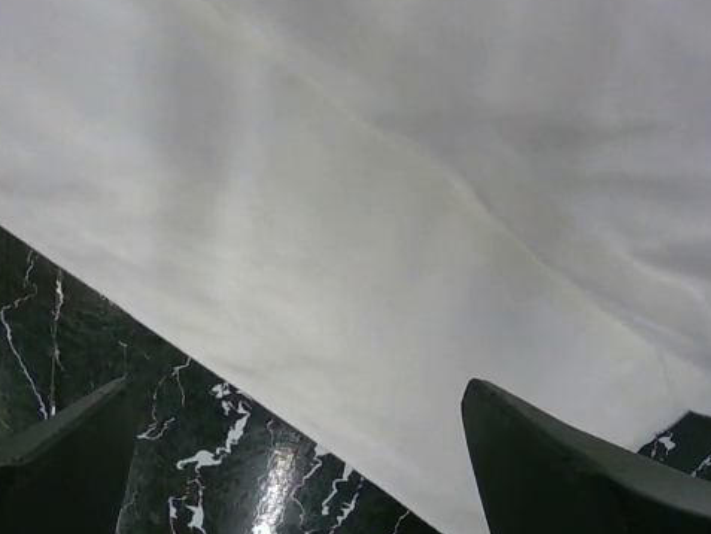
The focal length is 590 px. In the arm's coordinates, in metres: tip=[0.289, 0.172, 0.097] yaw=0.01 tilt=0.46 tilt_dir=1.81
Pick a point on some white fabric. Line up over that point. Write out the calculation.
White fabric: at (377, 181)
Spot straight below the gripper: (326, 277)
Error right in the image ≈ 0.018 m
Error up in the image ≈ 0.038 m
Image right, in the arm's axes = (cos(yaw), sin(yaw)) = (cos(0.01), sin(0.01)) = (1.000, 0.010)
Image up, in the arm's axes = (-sin(yaw), cos(yaw)) = (-0.010, 1.000)
Move = error right · image right + error up · image up = 0.018 · (1.000, 0.010) + 0.038 · (-0.010, 1.000) = (0.018, 0.038) m
Target = tip + move = (0.289, 0.172) + (0.018, 0.038) = (0.307, 0.210) m
Distance to move = √(0.018² + 0.038²) = 0.042 m
Lined up before the move (within 0.02 m)? 0.042 ≥ 0.02, so no
